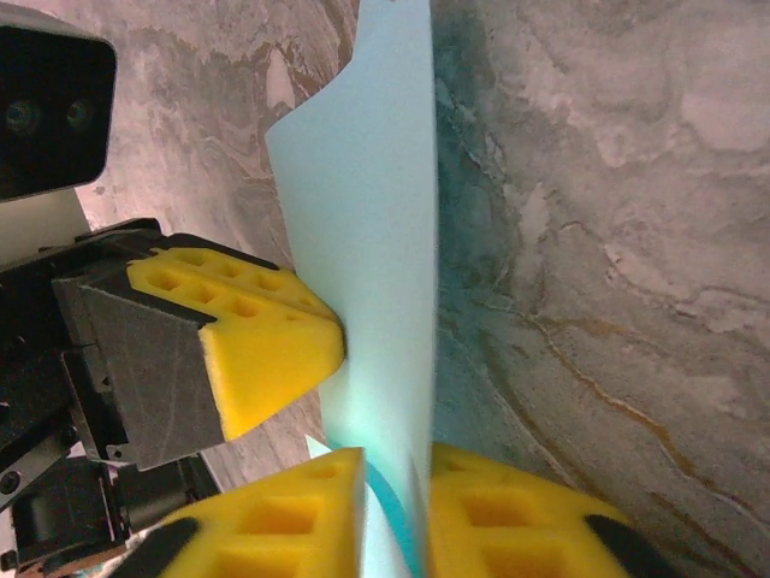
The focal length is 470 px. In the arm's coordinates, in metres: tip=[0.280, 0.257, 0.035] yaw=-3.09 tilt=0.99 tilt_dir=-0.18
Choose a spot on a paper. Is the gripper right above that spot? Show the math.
Paper: at (354, 151)
Going straight down, the gripper lands at: (469, 433)
Gap right in the picture ≈ -0.036 m
Gap up in the picture ≈ 0.062 m
Picture right, in the arm's axes = (cos(yaw), sin(yaw)) = (cos(-3.09), sin(-3.09)) = (-0.999, -0.052)
Picture up, in the arm's axes = (-sin(yaw), cos(yaw)) = (0.052, -0.999)
Move = gap right × picture right + gap up × picture up = -0.036 × (-0.999, -0.052) + 0.062 × (0.052, -0.999) = (0.039, -0.060) m
New position = tip + move = (0.280, 0.257) + (0.039, -0.060) = (0.319, 0.197) m
Distance to move = √(0.039² + (-0.060)²) = 0.072 m
Lined up (within 0.02 m)? 0.072 ≥ 0.02, so no
